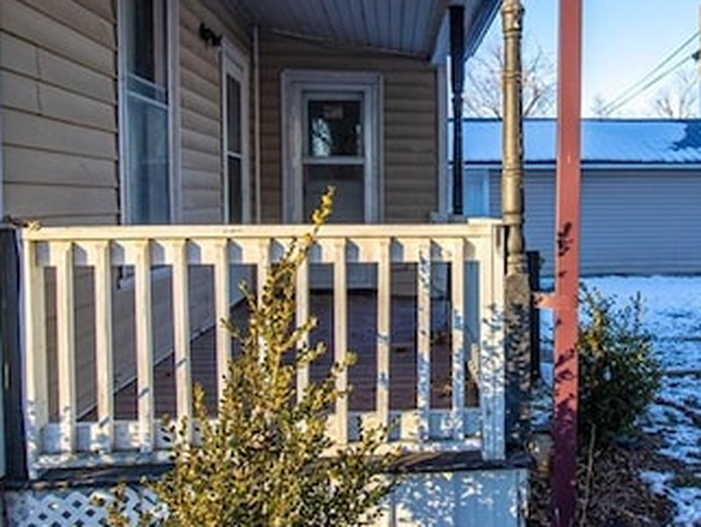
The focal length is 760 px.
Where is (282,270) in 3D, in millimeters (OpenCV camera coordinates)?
(-170, 15, 2049)

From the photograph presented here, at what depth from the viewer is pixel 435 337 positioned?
518 cm

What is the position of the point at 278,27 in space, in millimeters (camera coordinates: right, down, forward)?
(-631, -2143, 6983)

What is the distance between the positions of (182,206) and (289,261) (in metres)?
2.77

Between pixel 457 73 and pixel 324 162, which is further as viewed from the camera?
pixel 324 162

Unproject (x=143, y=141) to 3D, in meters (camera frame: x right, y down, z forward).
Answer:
(-1.09, -0.66, 4.25)

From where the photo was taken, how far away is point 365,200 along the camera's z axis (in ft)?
24.1

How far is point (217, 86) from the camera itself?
570cm

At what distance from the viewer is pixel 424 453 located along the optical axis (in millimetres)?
2792

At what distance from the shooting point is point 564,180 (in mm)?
2722

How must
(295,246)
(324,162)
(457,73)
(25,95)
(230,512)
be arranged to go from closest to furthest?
(230,512) → (295,246) → (25,95) → (457,73) → (324,162)

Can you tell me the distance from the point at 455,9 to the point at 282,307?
13.1ft

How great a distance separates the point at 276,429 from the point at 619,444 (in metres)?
2.69

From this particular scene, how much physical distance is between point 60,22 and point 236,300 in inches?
132

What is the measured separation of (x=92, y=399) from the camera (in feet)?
11.6

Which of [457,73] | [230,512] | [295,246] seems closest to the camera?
[230,512]

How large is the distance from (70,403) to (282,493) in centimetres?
110

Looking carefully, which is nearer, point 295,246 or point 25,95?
point 295,246

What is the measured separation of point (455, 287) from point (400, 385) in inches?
47.3

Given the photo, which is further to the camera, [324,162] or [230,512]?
[324,162]

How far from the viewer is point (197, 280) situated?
5341 millimetres

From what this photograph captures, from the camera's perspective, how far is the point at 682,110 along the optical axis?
34910mm

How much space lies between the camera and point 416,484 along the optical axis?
8.97ft
